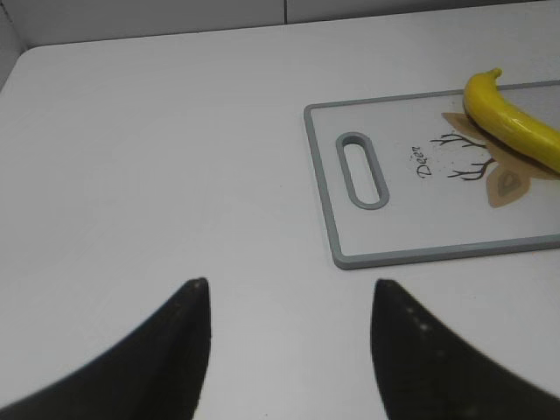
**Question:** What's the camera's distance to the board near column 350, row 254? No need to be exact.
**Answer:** 382 mm

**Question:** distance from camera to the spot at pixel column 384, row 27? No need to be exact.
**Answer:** 633 mm

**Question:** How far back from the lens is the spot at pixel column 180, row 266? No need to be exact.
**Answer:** 389 mm

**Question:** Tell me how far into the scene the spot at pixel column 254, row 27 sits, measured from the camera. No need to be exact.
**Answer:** 650 mm

